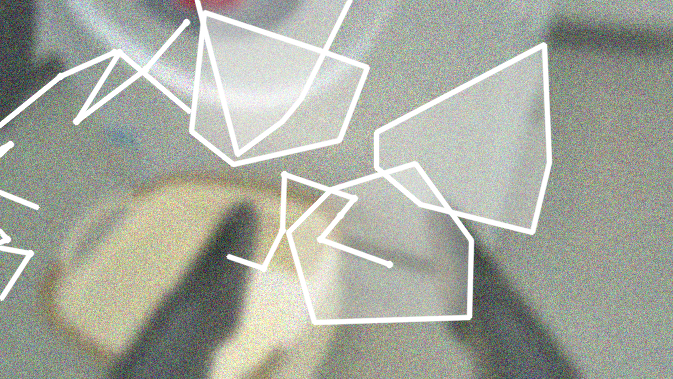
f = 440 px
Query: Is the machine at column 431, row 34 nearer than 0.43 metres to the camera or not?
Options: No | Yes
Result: Yes
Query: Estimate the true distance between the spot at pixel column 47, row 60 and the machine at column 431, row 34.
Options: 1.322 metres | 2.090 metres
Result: 1.322 metres
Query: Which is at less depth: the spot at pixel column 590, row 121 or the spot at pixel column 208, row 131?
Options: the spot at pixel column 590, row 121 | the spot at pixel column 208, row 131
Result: the spot at pixel column 208, row 131
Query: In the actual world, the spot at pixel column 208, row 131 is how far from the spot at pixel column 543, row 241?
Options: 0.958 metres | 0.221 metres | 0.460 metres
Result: 0.460 metres
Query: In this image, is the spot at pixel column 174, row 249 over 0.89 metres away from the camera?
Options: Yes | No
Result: No
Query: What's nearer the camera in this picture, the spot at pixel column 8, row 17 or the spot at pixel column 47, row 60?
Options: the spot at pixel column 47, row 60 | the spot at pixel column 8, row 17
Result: the spot at pixel column 8, row 17
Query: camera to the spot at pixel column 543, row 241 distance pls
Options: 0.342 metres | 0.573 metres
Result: 0.573 metres
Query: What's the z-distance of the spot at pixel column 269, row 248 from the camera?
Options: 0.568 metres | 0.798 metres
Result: 0.568 metres
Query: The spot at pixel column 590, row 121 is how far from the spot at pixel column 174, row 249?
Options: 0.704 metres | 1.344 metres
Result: 0.704 metres
